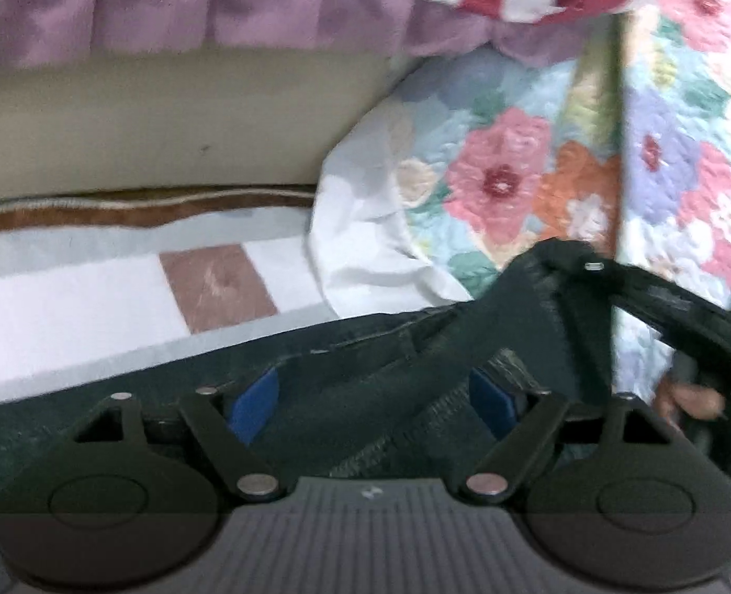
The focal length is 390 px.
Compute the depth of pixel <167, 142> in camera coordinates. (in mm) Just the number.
233
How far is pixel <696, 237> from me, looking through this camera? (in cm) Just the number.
32.7
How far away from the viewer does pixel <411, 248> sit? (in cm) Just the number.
36.7
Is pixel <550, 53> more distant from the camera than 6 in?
yes
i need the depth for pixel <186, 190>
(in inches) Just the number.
11.2
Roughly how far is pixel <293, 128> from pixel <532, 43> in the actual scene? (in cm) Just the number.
23.4
